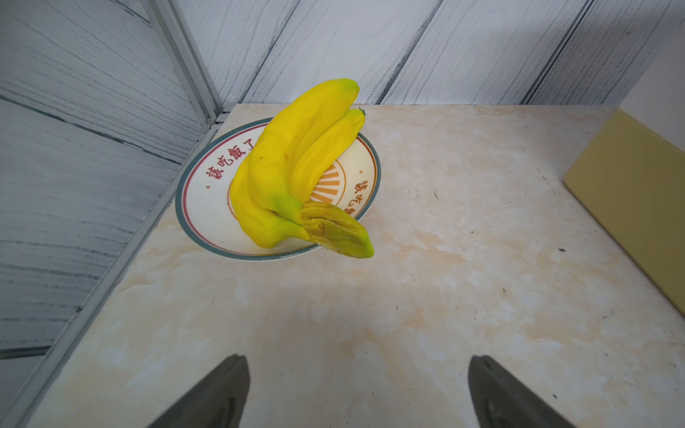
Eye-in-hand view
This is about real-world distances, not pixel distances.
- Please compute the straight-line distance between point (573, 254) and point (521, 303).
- 7.4 centimetres
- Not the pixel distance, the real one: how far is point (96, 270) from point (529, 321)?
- 40.8 centimetres
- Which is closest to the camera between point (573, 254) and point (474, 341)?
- point (474, 341)
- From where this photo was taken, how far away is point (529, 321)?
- 17.7 centimetres
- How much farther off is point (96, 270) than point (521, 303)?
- 6.6 centimetres
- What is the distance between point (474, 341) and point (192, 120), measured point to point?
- 45.1 centimetres
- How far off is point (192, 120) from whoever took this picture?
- 36.9 centimetres
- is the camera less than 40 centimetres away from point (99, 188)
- yes
